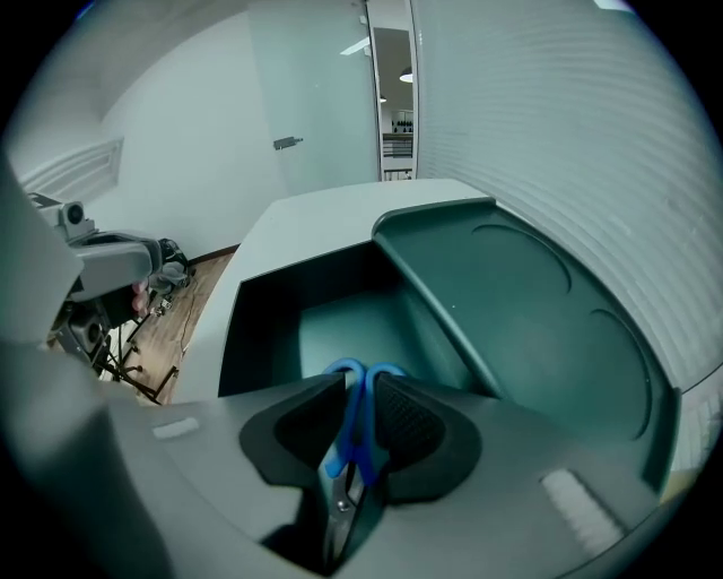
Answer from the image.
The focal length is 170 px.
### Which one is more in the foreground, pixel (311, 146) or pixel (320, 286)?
Pixel (320, 286).

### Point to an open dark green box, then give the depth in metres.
(271, 307), 0.151m

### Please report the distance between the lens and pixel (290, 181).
1.426m.

